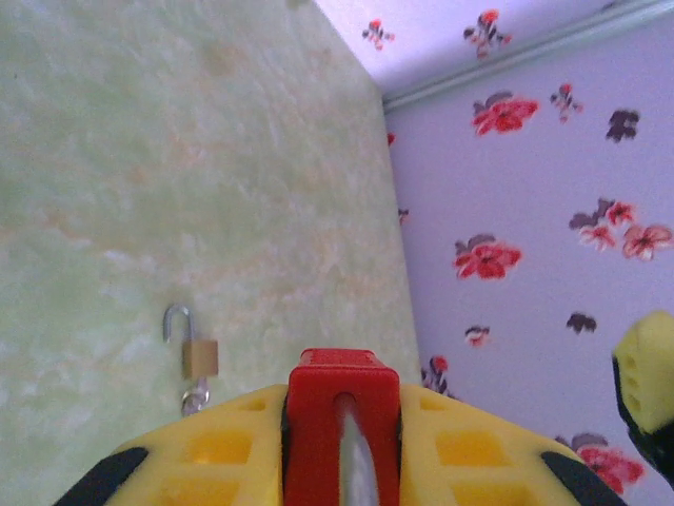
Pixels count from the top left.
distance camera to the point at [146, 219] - 26.9 centimetres
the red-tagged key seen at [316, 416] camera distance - 7.4 centimetres
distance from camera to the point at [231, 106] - 37.7 centimetres
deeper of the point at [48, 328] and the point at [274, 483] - the point at [48, 328]
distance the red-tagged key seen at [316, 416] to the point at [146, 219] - 23.4 centimetres
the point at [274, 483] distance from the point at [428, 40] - 80.1 centimetres
